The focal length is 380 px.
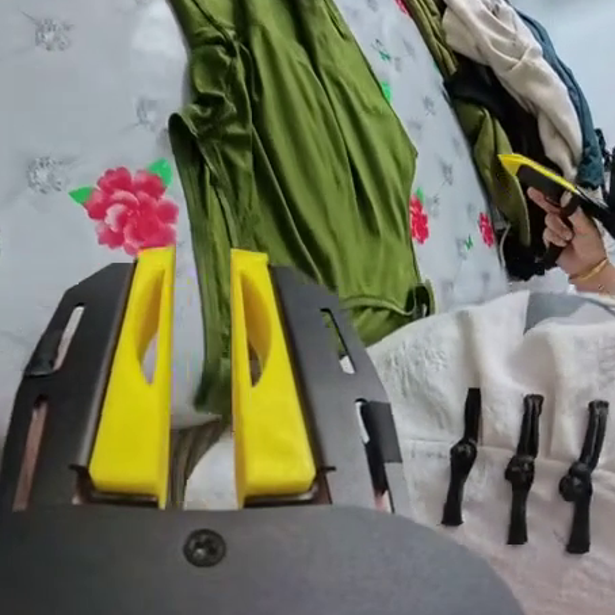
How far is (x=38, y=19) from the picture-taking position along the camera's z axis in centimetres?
23.7

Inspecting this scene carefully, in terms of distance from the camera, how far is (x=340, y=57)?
0.507m

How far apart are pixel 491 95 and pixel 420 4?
30.3 cm

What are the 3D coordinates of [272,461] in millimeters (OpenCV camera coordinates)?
(-5, 29, 70)

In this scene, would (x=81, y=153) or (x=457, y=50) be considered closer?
(x=81, y=153)

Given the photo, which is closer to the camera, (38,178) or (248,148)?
(38,178)

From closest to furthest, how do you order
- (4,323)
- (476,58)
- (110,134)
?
1. (4,323)
2. (110,134)
3. (476,58)

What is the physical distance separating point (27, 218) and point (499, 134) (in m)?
1.024

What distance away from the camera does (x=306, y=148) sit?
0.429m

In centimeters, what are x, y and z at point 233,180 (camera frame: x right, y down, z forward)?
(-7.6, -13.6, 38.9)

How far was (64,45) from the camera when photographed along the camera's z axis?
25.9 cm

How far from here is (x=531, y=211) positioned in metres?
0.930

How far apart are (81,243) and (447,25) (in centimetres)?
105.9

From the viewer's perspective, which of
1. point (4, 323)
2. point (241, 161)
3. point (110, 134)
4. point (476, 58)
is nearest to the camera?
point (4, 323)

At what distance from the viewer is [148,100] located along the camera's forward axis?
325 millimetres

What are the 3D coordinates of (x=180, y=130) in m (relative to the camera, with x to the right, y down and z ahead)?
(-0.127, -0.184, 0.352)

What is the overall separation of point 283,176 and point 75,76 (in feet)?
0.820

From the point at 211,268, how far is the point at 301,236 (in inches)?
4.74

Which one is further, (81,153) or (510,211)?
(510,211)

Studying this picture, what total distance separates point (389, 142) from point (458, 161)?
1.156 ft

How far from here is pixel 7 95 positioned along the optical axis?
8.92 inches

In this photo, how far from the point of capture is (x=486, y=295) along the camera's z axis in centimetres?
85.6

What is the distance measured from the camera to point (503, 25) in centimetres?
78.2
